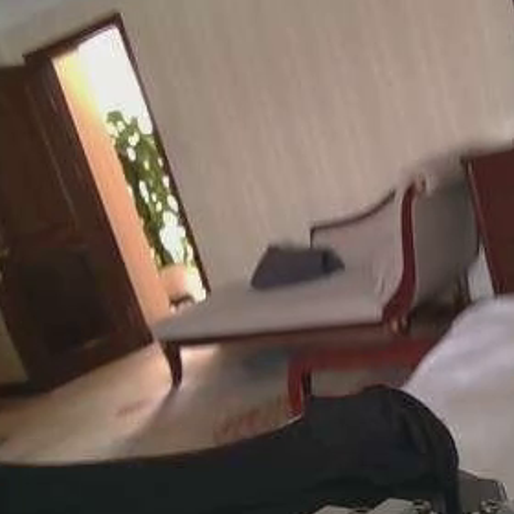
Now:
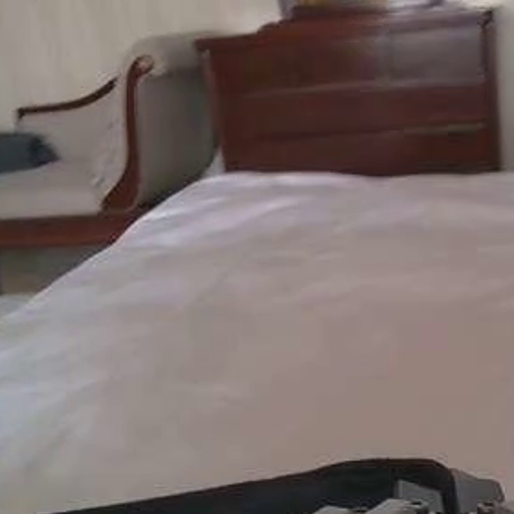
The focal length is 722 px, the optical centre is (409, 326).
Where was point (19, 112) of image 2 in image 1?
[312, 230]
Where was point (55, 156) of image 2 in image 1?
[342, 265]
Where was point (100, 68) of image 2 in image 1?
[377, 185]
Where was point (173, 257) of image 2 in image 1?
[471, 397]
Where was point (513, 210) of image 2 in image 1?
out of view
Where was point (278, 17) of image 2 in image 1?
out of view
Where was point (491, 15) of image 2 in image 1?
out of view
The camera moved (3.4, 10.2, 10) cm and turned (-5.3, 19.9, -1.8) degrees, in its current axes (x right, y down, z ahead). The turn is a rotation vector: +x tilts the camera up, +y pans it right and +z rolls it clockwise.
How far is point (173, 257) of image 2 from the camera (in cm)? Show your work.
In image 1: (471, 397)
Lens distortion: small
Without the rotation = (471, 397) rotated by (5.3, -19.9, 1.8) degrees = (215, 328)
Parallax in y = 328 - 257 = 71 px
Pixels from centre = 328 - 326 = 2 px
Depth = (focal length * move down - pixels from centre * move ahead) / parallax = (722 * 10.2 - 2 * 10) / 71 = (7364.4 - 20) / 71 = 7344.4 / 71 = 103.4 cm
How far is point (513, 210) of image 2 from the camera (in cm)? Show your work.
In image 1: out of view, so can't triangulate
Depth by eye ≈ 112.1 cm
